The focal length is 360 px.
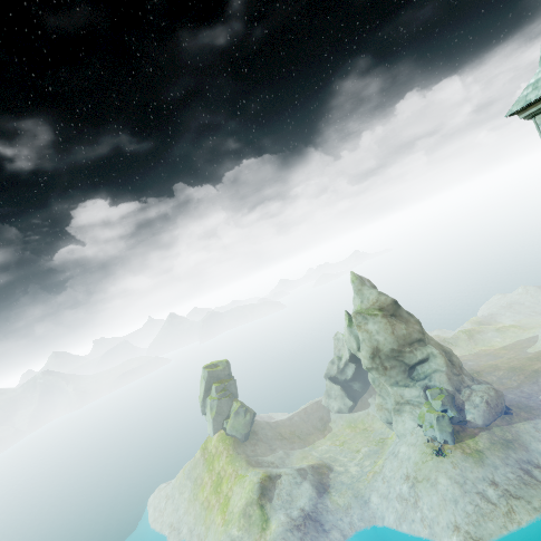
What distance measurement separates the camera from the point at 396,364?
66127mm

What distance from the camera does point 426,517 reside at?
49.3m

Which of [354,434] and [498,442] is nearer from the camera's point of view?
[498,442]

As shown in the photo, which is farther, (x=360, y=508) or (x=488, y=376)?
(x=488, y=376)

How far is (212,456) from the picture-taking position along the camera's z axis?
2942 inches

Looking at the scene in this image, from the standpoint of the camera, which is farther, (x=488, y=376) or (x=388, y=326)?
(x=488, y=376)

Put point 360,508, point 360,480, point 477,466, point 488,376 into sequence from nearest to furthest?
point 477,466
point 360,508
point 360,480
point 488,376

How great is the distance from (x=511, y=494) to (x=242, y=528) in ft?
127

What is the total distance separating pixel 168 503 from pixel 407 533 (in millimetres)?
51248

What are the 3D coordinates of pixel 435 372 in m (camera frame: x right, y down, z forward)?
(28.50, 17.65, 63.17)

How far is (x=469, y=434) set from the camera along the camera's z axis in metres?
55.3

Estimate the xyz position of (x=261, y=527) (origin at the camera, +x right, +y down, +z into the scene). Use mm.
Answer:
(-1484, 40330, 55715)

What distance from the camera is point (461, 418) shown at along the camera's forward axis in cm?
5704

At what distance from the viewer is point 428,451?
2141 inches

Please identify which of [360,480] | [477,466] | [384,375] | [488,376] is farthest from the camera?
[488,376]

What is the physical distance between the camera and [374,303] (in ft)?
224

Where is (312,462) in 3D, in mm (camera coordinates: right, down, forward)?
(7955, 36562, 68078)

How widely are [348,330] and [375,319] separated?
8408 mm

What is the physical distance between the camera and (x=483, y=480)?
49.4m

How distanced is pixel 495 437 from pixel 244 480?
137 ft

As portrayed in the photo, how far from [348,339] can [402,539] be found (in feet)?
113

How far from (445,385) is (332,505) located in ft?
88.5

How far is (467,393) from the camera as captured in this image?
197 feet
